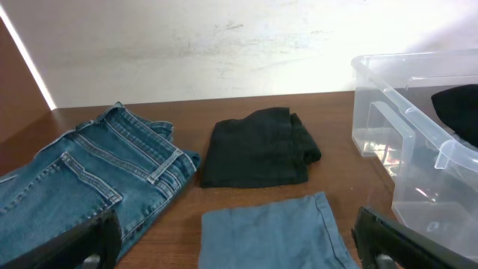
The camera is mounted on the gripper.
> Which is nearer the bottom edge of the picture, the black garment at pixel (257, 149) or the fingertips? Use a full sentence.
The fingertips are closer to the bottom edge than the black garment at pixel (257, 149).
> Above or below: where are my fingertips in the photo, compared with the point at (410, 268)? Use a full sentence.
The fingertips appear above the point at (410, 268) in the photo.
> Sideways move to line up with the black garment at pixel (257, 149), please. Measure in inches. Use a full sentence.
Seen from the wrist camera, the black garment at pixel (257, 149) is offset from the fingertips by 1.1 inches to the right.
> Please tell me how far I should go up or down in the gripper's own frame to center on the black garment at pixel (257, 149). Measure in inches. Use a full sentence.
The up/down offset of the black garment at pixel (257, 149) from the tool axis, in the gripper's own frame, is 4.9 inches down.
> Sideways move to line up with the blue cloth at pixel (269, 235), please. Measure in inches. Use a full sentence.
Seen from the wrist camera, the blue cloth at pixel (269, 235) is offset from the fingertips by 1.2 inches to the right.
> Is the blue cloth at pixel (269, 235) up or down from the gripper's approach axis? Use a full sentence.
In the gripper's frame, pointing straight at the blue cloth at pixel (269, 235) requires the gripper to move down.
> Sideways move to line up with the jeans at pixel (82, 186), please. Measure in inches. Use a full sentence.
Seen from the wrist camera, the jeans at pixel (82, 186) is offset from the fingertips by 8.1 inches to the left.
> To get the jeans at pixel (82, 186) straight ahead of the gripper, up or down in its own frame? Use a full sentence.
In the gripper frame, pointing straight at the jeans at pixel (82, 186) requires the gripper to move down.
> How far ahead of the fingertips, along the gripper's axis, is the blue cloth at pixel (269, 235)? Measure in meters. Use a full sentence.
The axial distance from the jaws to the blue cloth at pixel (269, 235) is 0.098 meters.
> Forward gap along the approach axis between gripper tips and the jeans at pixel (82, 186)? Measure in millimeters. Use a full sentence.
In the gripper's forward direction, the gap from the tips to the jeans at pixel (82, 186) measures 183 millimeters.
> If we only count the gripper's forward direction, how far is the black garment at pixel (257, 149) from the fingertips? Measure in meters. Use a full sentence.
For the fingertips to be even with the black garment at pixel (257, 149), the arm must advance 0.276 meters.
